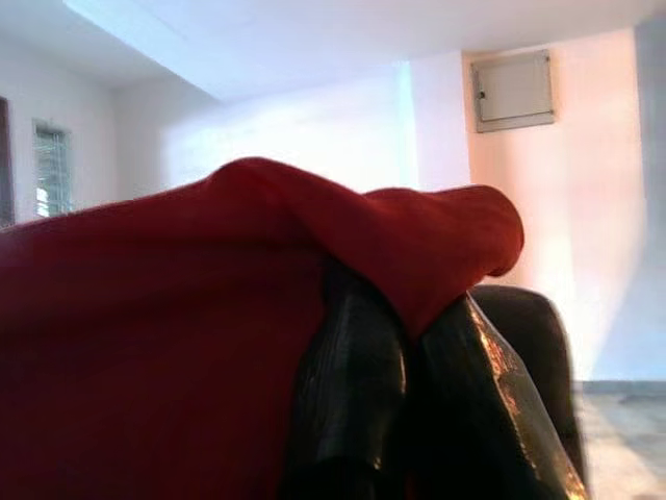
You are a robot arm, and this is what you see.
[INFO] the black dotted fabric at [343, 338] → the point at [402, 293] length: no black dotted fabric in view
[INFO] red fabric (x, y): [416, 240]
